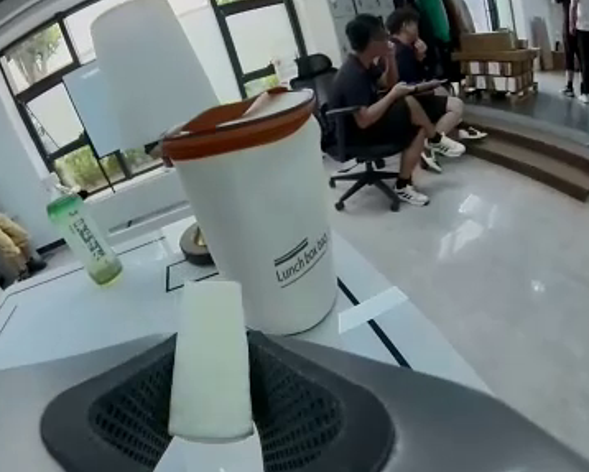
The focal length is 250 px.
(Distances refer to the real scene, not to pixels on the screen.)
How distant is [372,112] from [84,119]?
7.816 feet

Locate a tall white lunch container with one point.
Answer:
(257, 222)

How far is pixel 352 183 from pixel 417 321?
209.6cm

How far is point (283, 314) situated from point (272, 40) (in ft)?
10.761

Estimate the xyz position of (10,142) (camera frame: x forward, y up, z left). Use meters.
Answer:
(1.443, 0.995, 3.002)

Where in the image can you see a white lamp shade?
(152, 73)

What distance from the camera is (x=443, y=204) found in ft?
5.782

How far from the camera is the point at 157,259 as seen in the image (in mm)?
417

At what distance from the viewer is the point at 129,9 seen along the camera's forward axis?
17.1 cm

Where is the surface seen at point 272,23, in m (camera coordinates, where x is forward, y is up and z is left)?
(2.385, 2.490, 0.104)

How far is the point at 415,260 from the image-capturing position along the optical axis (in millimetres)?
1445

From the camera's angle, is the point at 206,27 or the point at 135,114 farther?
the point at 206,27

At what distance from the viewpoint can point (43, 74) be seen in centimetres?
147.2

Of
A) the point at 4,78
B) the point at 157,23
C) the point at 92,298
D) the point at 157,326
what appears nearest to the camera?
the point at 157,23

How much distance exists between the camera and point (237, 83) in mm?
2561

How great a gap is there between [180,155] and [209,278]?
253mm

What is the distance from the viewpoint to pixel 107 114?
5.420 ft

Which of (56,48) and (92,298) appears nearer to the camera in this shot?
(92,298)

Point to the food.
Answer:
(216, 346)

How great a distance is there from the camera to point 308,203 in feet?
0.639

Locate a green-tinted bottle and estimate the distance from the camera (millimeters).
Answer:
(79, 240), 307 millimeters
